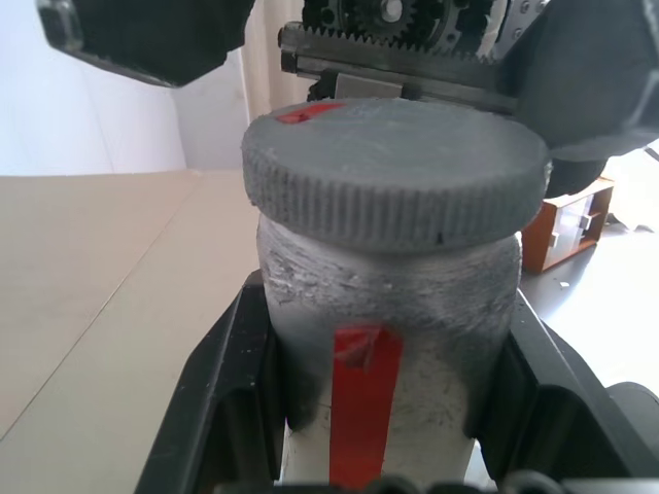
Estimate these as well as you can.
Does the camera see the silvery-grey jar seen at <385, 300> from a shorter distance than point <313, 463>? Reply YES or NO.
YES

